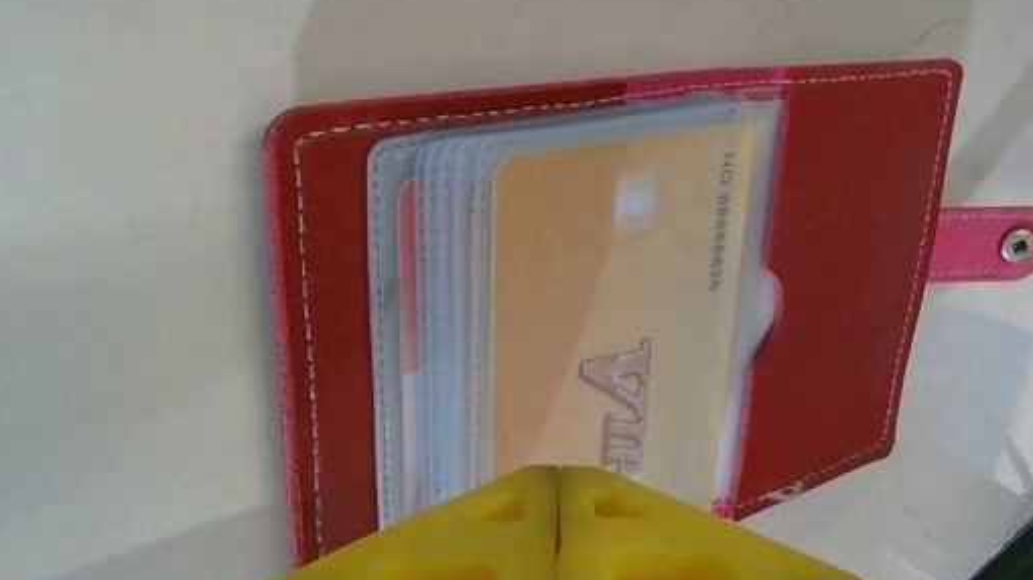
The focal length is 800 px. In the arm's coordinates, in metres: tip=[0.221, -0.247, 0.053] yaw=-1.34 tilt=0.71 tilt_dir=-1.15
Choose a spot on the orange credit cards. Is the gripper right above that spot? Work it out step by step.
Orange credit cards: at (607, 315)
Going straight down, the gripper lands at: (445, 419)
Offset right in the picture: about 0.029 m
Offset up in the picture: about 0.007 m
Picture right, in the arm's axes = (cos(yaw), sin(yaw)) = (cos(-1.34), sin(-1.34)) = (0.229, -0.973)
Picture up, in the arm's axes = (-sin(yaw), cos(yaw)) = (0.973, 0.229)
Move = offset right * picture right + offset up * picture up = 0.029 * (0.229, -0.973) + 0.007 * (0.973, 0.229) = (0.013, -0.027) m
New position = tip + move = (0.221, -0.247) + (0.013, -0.027) = (0.234, -0.274) m
Length of the move = sqrt(0.013^2 + (-0.027)^2) = 0.030 m
Lined up (within 0.02 m)? 0.030 >= 0.02, so no
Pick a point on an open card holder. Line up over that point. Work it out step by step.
Open card holder: at (841, 274)
Going straight down, the gripper lands at: (445, 419)
Offset right in the picture: about 0.103 m
Offset up in the picture: about -0.008 m (measured parallel to the ground, though from here the point appears above the landing spot)
Picture right, in the arm's axes = (cos(yaw), sin(yaw)) = (cos(-1.34), sin(-1.34)) = (0.229, -0.973)
Picture up, in the arm's axes = (-sin(yaw), cos(yaw)) = (0.973, 0.229)
Move = offset right * picture right + offset up * picture up = 0.103 * (0.229, -0.973) + (-0.008) * (0.973, 0.229) = (0.016, -0.102) m
New position = tip + move = (0.221, -0.247) + (0.016, -0.102) = (0.237, -0.349) m
Length of the move = sqrt(0.016^2 + (-0.102)^2) = 0.103 m
Lined up to begin with (within 0.02 m)? 0.103 >= 0.02, so no
